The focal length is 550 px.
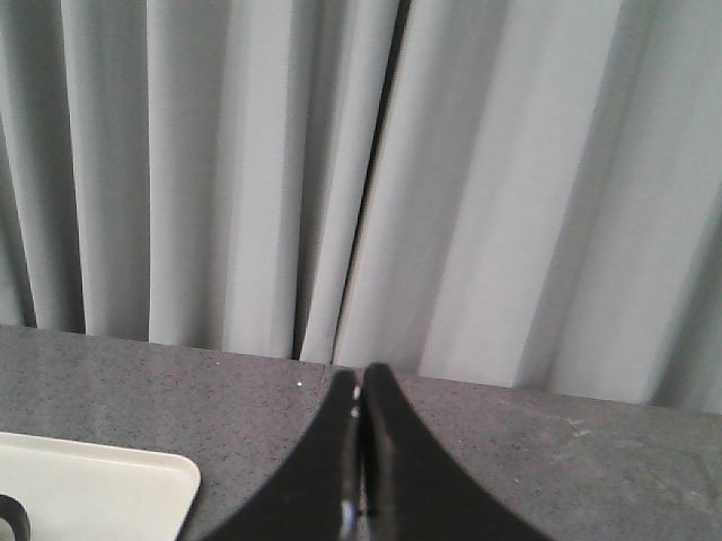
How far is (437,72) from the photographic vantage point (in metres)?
0.593

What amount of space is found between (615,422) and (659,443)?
5.0cm

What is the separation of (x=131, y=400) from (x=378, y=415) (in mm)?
592

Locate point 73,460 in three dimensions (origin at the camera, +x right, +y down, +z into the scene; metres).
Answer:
(-0.262, 0.187, 0.517)

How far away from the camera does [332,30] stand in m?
0.599

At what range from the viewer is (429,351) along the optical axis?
29.94 inches

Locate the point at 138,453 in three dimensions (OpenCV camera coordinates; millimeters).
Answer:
(-204, 183, 521)

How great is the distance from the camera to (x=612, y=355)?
2.380 feet

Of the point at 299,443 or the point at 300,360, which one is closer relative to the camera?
the point at 299,443

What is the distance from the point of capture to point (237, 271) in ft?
2.273

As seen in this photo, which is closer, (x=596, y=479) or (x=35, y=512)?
(x=35, y=512)

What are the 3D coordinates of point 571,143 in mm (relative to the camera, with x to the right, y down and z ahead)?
(230, -123, 602)

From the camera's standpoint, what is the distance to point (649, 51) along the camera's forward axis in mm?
597

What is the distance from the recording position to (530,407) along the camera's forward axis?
0.685 m

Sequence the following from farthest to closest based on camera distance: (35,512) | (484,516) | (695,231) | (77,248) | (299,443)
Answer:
(77,248) > (695,231) > (35,512) > (299,443) > (484,516)

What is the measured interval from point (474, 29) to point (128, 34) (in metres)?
0.378

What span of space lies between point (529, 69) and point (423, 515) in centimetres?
61.0

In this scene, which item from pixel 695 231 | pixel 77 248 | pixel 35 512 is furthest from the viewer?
pixel 77 248

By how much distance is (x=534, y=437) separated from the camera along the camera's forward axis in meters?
0.631

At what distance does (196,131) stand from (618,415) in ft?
2.005

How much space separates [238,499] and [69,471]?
15.5 cm

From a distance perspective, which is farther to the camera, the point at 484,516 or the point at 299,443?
the point at 299,443

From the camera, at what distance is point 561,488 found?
1.846ft
